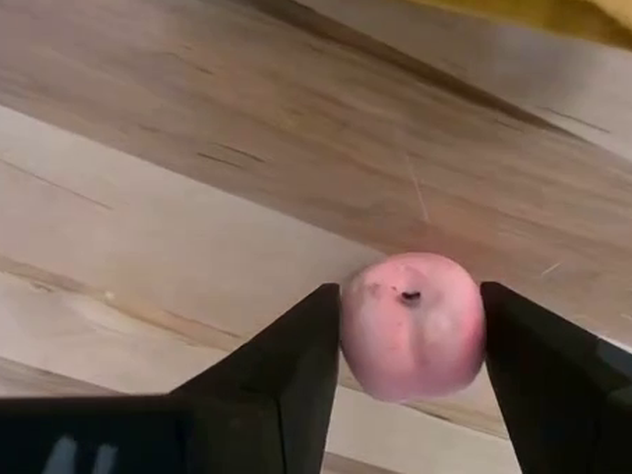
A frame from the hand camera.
To grasp the smooth pink round fruit, what opening width is needed in cm?
Answer: 2.9
